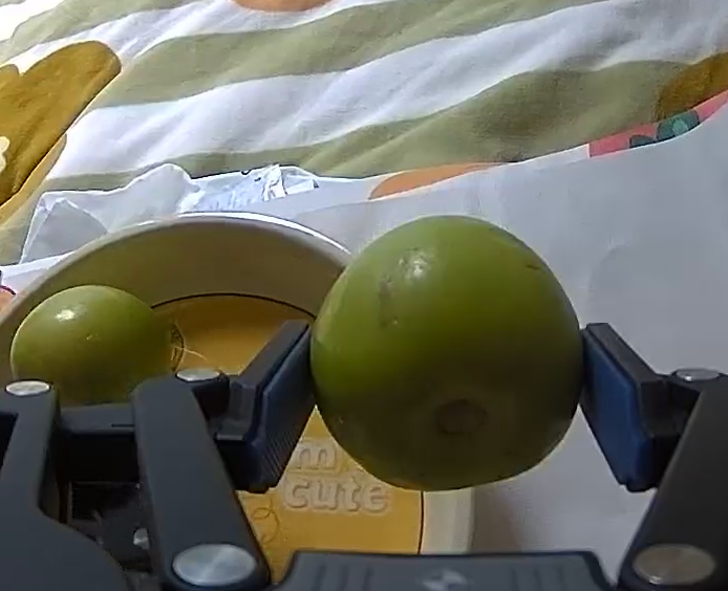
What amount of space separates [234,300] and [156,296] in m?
0.032

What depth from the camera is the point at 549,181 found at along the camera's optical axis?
0.280 metres

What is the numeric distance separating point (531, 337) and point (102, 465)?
0.219 ft

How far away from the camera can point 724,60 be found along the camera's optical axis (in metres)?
0.491

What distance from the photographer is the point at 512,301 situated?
0.122m

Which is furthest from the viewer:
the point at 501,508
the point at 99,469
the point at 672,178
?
the point at 672,178

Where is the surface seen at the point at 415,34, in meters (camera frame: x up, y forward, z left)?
(0.209, 0.603, -0.040)

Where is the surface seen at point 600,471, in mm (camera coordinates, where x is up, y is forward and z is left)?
(-55, 226, -70)

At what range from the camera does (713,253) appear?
0.240 meters

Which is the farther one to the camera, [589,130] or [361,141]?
[361,141]

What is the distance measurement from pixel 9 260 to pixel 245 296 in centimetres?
39.4

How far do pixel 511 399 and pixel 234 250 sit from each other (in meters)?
0.169

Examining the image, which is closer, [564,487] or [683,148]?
[564,487]

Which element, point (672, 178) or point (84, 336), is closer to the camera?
point (84, 336)

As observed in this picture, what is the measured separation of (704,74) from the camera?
0.490 m

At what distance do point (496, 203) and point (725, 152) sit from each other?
8.5cm

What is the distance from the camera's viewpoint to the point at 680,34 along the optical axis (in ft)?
1.669

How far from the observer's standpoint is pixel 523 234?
0.895 ft

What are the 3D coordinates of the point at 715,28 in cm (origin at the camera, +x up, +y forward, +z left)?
(18.8, 50.3, -25.5)

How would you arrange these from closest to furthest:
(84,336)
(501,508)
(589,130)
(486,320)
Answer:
(486,320), (84,336), (501,508), (589,130)

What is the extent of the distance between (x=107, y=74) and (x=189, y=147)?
0.531ft

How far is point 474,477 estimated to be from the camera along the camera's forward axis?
13.3cm

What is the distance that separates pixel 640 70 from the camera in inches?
19.73
